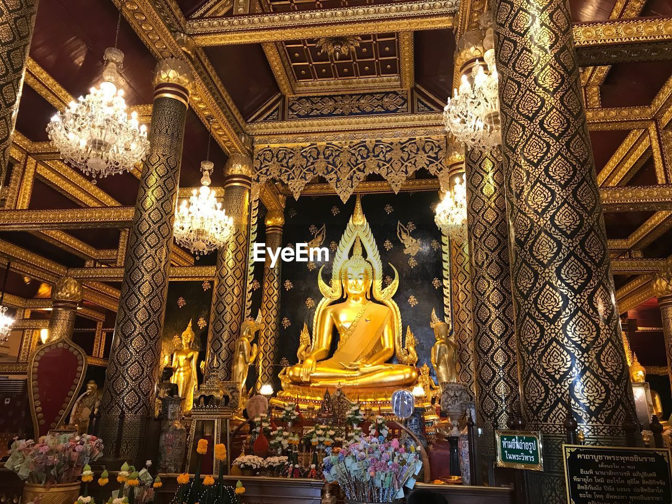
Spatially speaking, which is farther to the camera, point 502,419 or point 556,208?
point 502,419

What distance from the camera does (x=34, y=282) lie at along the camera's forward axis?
11.8 meters

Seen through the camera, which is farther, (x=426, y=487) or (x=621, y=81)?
(x=621, y=81)

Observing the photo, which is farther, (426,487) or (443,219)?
(443,219)

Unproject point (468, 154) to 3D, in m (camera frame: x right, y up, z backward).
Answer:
(1.44, 1.06, -5.67)

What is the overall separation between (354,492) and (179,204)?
271 inches

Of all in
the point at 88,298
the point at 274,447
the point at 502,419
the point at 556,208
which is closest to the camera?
the point at 556,208

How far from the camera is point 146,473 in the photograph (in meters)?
2.28

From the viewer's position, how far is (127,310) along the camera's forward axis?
199 inches

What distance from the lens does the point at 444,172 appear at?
7734 millimetres

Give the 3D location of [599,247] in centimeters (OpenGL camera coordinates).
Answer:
(117, 2, -233)

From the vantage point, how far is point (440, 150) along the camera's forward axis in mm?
7762

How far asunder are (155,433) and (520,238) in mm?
3932

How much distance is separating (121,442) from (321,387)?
415 cm

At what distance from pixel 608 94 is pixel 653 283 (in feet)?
13.2

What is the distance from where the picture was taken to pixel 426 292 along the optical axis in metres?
9.76

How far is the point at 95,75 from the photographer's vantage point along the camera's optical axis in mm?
6848

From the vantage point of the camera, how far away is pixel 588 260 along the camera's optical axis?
231 cm

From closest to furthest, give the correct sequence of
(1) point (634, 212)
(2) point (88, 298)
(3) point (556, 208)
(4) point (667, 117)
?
(3) point (556, 208) → (4) point (667, 117) → (1) point (634, 212) → (2) point (88, 298)

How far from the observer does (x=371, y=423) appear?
6223mm

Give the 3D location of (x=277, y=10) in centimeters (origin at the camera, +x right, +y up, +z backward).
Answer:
(-74, 304, -659)

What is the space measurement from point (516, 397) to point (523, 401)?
2.23 metres

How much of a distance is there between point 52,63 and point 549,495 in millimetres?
6980
